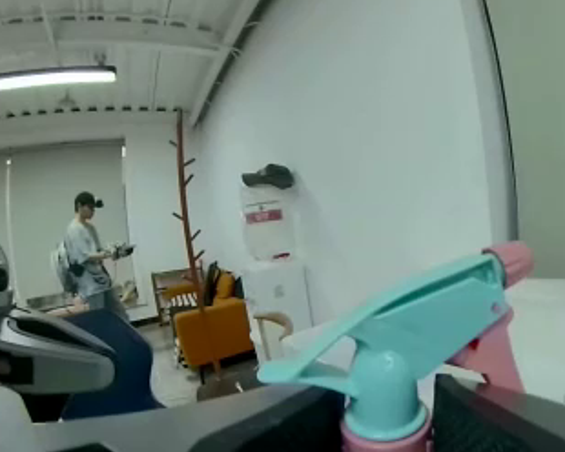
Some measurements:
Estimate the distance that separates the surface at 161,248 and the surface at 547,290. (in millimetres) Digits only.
4073
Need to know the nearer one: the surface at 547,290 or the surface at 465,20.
surface at 547,290
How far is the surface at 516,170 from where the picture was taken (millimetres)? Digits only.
588
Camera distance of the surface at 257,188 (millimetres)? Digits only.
1471
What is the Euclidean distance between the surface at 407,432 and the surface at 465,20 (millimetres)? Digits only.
968
